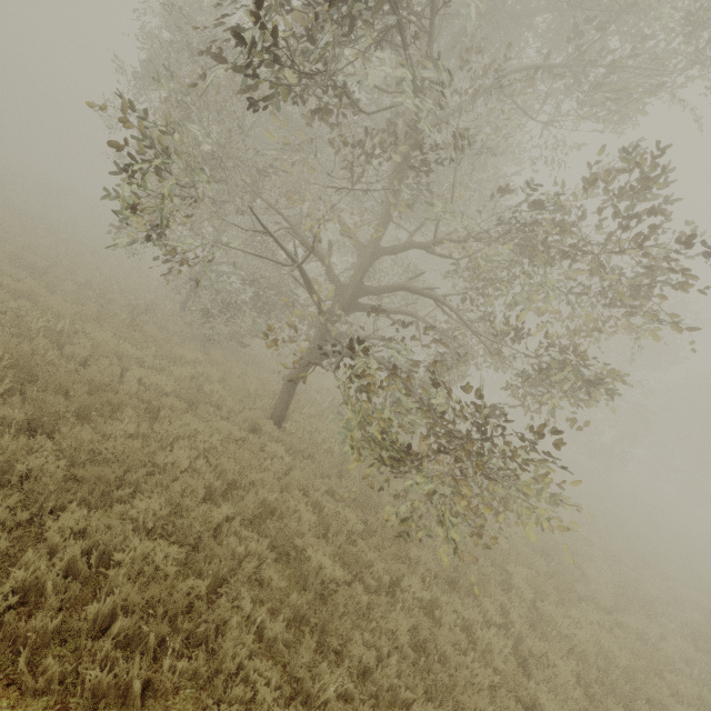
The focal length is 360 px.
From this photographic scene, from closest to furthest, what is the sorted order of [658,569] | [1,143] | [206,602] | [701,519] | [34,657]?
[34,657], [206,602], [658,569], [701,519], [1,143]

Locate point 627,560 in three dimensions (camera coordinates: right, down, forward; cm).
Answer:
(919, 693, 1202)

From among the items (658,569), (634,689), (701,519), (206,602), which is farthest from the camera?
(701,519)

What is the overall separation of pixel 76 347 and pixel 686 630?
15.8m

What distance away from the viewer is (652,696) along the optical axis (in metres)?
6.45

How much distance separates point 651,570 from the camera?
41.2ft

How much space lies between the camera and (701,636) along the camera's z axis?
8.96 meters

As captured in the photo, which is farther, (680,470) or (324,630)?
(680,470)

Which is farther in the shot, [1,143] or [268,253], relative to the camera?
[1,143]

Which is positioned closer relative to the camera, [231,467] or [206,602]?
[206,602]

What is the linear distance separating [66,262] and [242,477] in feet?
44.1

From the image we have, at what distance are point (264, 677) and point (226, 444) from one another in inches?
154

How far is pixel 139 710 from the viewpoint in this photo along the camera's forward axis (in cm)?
324

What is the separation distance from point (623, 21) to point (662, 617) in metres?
14.7

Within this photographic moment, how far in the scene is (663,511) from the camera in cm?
2455

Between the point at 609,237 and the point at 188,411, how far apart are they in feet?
29.5

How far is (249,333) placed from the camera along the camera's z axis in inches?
520

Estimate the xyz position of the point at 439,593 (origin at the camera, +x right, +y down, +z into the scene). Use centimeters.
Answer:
(146, 415, 619)

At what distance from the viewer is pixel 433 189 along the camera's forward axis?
11430 millimetres

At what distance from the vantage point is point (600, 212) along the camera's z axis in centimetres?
525

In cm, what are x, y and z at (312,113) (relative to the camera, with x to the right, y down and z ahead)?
(-62, -351, 517)

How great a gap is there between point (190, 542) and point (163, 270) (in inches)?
926
